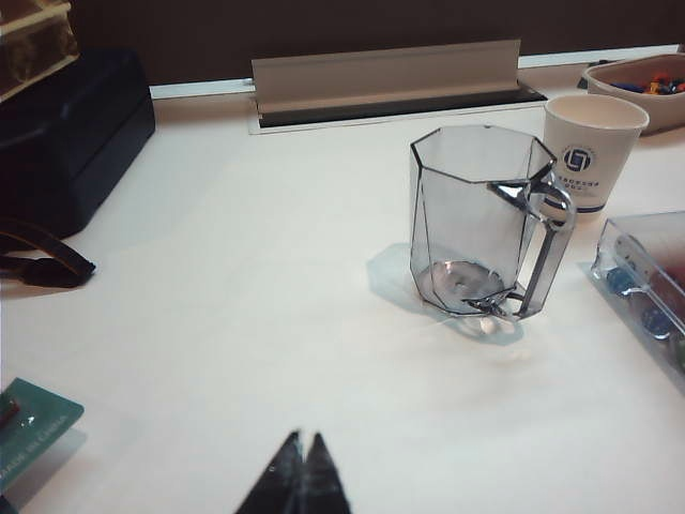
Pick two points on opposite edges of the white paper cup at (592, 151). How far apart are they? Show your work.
Physical span: about 6.5 cm
Edges: (545, 125), (622, 167)
Span in the image = sqrt((622 - 545)^2 + (167 - 125)^2) = 88 px
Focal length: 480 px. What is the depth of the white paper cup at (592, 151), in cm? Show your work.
Depth = focal length * physical span / span in the image = 480 * 6.5 / 88 = 35.5 cm
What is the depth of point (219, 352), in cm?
29.6
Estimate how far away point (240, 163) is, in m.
0.505
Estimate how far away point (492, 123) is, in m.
0.576
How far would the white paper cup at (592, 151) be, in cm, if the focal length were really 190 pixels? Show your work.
Depth = focal length * physical span / span in the image = 190 * 6.5 / 88 = 14.0 cm
